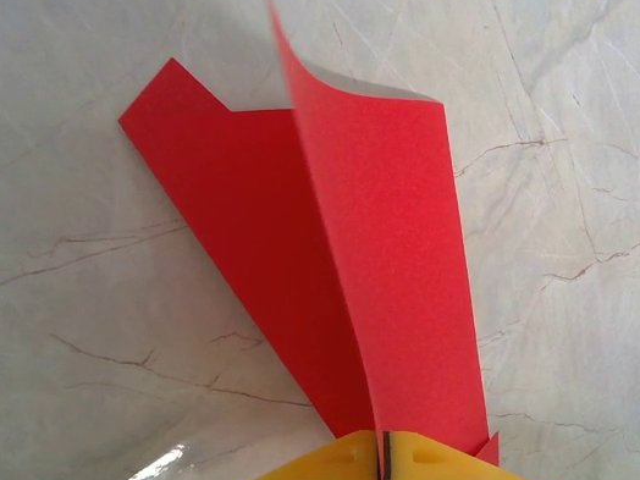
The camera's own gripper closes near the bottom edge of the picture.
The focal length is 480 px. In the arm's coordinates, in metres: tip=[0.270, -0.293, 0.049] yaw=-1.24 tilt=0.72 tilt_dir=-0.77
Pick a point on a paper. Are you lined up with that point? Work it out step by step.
Paper: at (321, 208)
Going straight down, the gripper lands at: (306, 407)
Gap right in the image: about 0.004 m
Gap up in the image: about 0.047 m
Image right, in the arm's axes = (cos(yaw), sin(yaw)) = (cos(-1.24), sin(-1.24)) = (0.325, -0.946)
Image up, in the arm's axes = (-sin(yaw), cos(yaw)) = (0.946, 0.325)
Move = gap right * image right + gap up * image up = 0.004 * (0.325, -0.946) + 0.047 * (0.946, 0.325) = (0.046, 0.011) m
New position = tip + move = (0.270, -0.293) + (0.046, 0.011) = (0.316, -0.282) m
Distance to move = sqrt(0.046^2 + 0.011^2) = 0.047 m
Lined up (within 0.02 m)? 0.047 >= 0.02, so no
